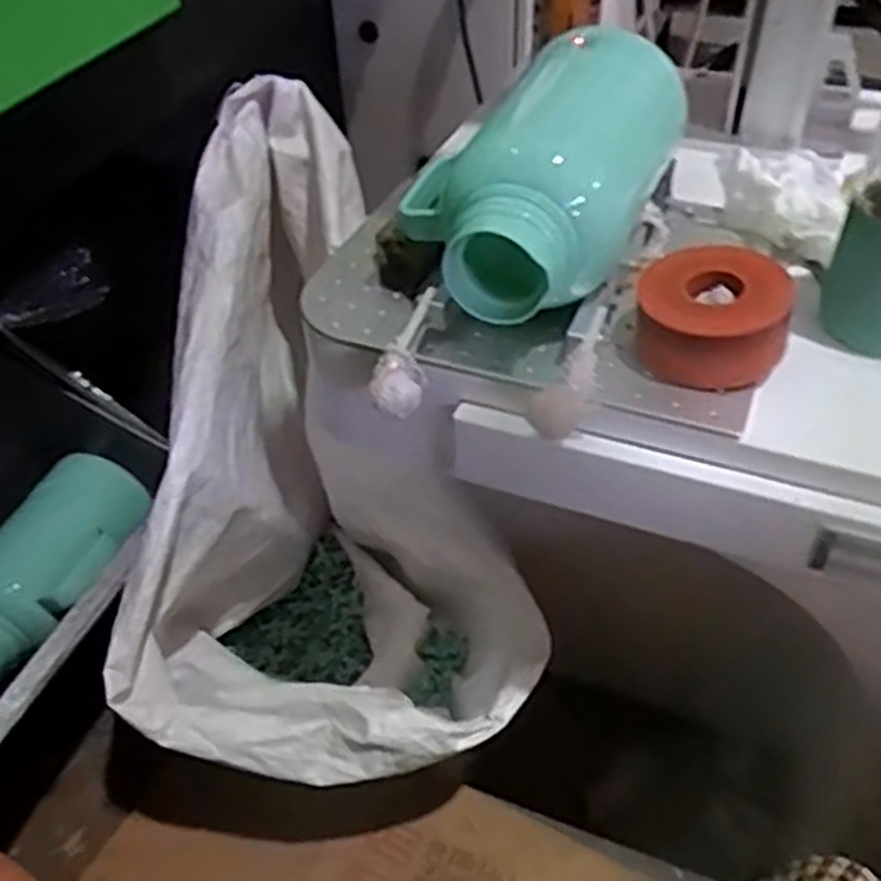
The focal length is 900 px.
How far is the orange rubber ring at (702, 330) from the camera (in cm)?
61.9
